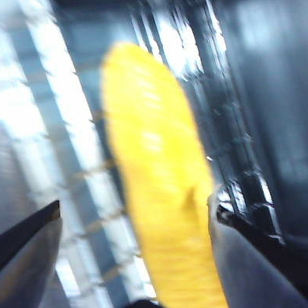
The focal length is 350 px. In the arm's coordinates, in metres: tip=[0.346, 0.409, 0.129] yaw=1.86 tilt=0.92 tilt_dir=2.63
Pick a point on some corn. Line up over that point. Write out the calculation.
Corn: at (155, 191)
Spot straight below the gripper: (8, 211)
Offset right in the picture ≈ 0.030 m
Offset up in the picture ≈ 0.010 m
Picture right, in the arm's axes = (cos(yaw), sin(yaw)) = (cos(1.86), sin(1.86)) = (-0.285, 0.958)
Picture up, in the arm's axes = (-sin(yaw), cos(yaw)) = (-0.958, -0.285)
Move = offset right × picture right + offset up × picture up = 0.030 × (-0.285, 0.958) + 0.010 × (-0.958, -0.285) = (-0.018, 0.026) m
New position = tip + move = (0.346, 0.409) + (-0.018, 0.026) = (0.328, 0.435) m
Distance to move = √((-0.018)² + 0.026²) = 0.032 m
Lined up already (within 0.02 m)? 0.032 ≥ 0.02, so no
